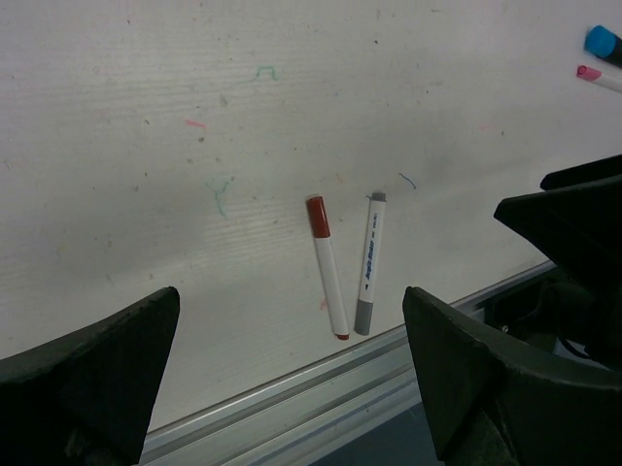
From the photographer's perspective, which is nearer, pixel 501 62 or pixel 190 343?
pixel 190 343

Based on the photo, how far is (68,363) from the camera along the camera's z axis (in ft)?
0.265

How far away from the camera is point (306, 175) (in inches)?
11.12

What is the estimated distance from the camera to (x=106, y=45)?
0.208 meters

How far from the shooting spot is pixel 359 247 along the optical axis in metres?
0.318

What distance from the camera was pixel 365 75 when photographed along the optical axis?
294mm

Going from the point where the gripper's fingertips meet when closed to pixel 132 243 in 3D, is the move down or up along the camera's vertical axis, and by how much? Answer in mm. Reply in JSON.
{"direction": "up", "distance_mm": 20}

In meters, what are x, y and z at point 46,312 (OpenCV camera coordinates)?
(-0.154, 0.043, 0.214)

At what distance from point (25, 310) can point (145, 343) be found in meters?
0.141

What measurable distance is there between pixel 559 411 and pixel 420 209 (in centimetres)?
29.5

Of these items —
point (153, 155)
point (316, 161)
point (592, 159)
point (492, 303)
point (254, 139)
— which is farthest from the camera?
point (592, 159)

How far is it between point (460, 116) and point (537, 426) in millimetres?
334

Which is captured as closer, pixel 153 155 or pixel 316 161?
pixel 153 155

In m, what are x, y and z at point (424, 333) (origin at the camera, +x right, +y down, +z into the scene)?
(0.037, 0.033, 0.130)

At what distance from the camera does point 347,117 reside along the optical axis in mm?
292

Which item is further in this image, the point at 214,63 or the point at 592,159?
the point at 592,159

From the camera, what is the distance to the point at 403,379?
0.368 m

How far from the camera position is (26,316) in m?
0.210

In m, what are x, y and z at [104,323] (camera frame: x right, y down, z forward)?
(-0.059, 0.025, 0.105)

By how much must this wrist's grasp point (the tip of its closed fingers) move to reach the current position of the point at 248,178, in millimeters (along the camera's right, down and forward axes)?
(-39, -64, 113)

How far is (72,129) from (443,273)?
1.067ft

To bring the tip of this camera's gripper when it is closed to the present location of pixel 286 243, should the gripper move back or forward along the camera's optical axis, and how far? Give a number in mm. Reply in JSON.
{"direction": "forward", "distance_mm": 135}

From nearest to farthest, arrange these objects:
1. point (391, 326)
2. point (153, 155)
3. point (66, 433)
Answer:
point (66, 433), point (153, 155), point (391, 326)

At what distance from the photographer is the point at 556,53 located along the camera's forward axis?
16.12 inches

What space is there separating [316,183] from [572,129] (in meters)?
0.358

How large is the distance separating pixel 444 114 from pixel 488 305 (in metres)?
0.213

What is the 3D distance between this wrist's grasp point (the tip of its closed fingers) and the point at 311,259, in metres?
0.149
